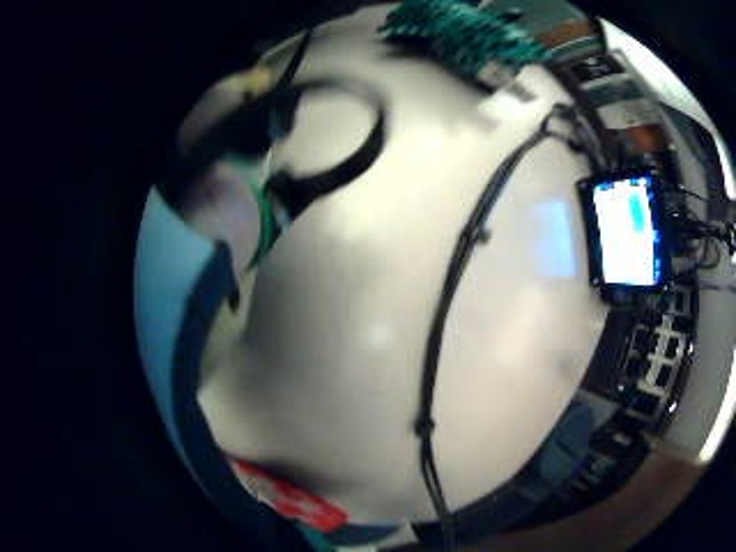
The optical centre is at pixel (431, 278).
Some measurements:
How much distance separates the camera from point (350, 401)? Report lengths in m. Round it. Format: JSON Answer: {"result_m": 0.10}
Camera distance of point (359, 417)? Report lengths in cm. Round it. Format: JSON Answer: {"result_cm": 10}
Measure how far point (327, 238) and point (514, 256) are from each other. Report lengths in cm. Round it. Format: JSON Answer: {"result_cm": 13}
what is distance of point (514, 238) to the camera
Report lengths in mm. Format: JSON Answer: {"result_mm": 133}
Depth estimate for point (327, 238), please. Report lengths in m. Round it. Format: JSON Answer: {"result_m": 0.09}
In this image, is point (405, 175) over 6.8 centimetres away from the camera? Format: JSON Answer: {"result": true}
